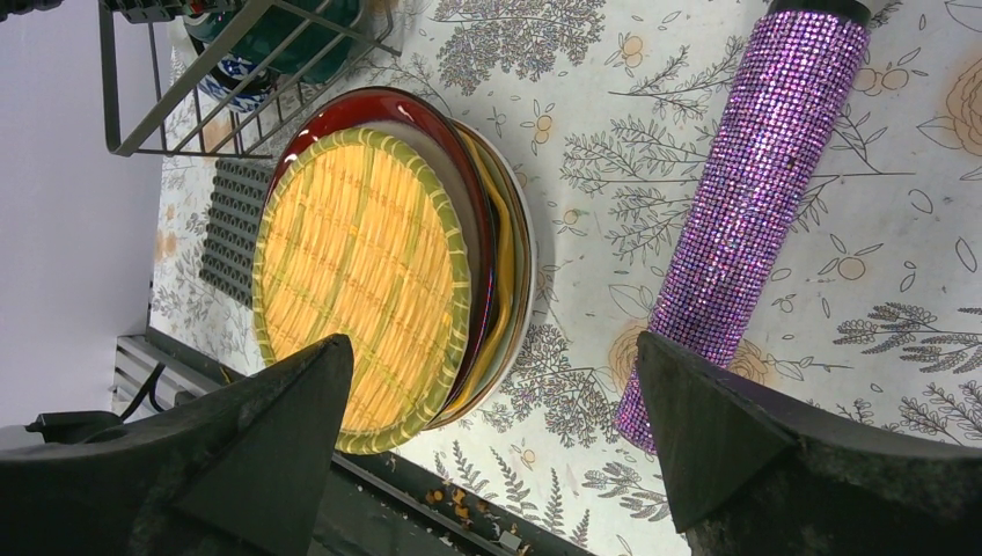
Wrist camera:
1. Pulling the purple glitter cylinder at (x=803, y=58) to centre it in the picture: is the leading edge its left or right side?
left
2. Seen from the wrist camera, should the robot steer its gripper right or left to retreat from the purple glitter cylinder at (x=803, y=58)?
left
